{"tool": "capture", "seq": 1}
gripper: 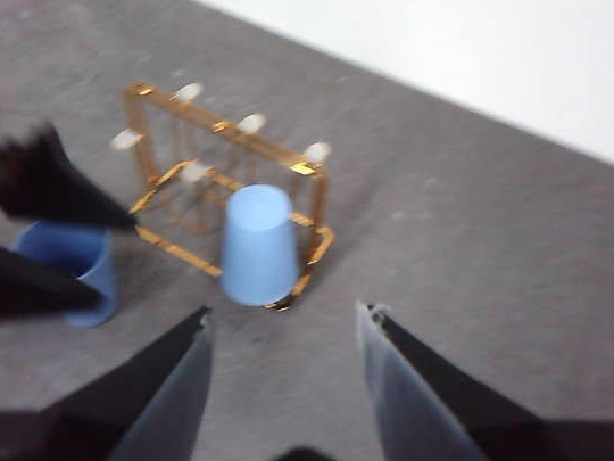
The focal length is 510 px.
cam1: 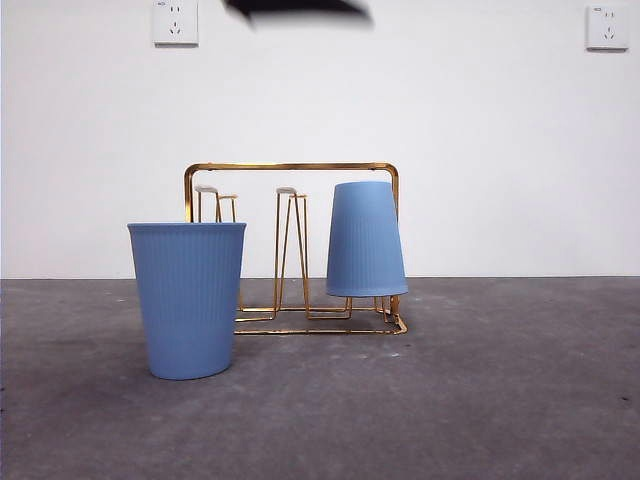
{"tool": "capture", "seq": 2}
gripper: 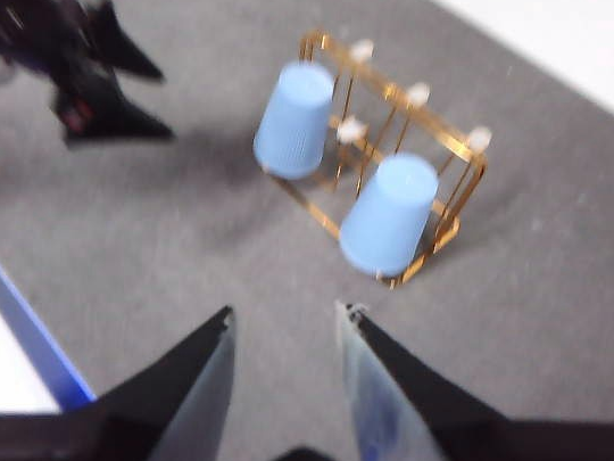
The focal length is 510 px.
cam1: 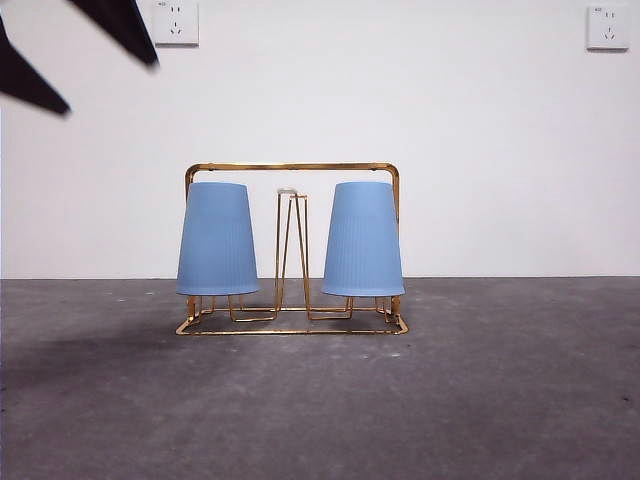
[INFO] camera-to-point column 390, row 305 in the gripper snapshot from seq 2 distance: 0.55 m
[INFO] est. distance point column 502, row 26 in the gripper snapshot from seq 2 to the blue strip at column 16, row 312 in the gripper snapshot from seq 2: 0.78 m
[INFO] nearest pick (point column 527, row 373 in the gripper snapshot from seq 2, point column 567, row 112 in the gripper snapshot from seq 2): point column 527, row 373 in the gripper snapshot from seq 2
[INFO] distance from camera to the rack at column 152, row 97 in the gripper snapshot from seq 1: 0.51 m
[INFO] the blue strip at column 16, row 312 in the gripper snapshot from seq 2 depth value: 0.50 m
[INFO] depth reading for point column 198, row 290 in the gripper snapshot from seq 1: 0.57 m
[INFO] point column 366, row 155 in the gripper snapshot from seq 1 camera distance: 0.73 m
